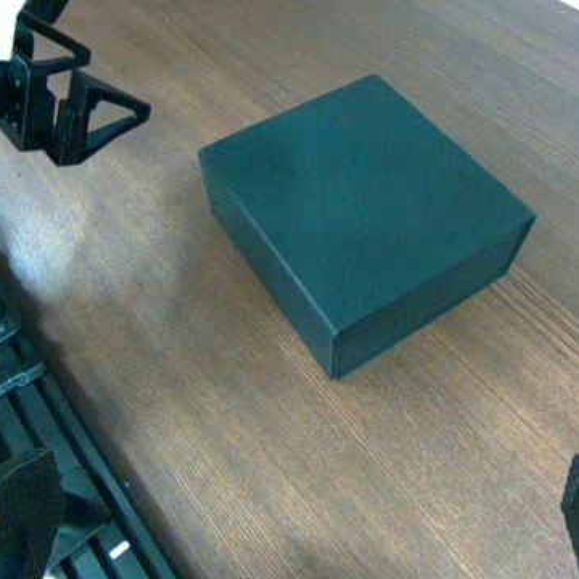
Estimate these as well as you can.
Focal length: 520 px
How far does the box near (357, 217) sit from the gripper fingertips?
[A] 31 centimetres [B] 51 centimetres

[A] 31 centimetres

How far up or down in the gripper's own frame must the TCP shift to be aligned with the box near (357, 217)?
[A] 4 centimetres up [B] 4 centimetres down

[B] 4 centimetres down

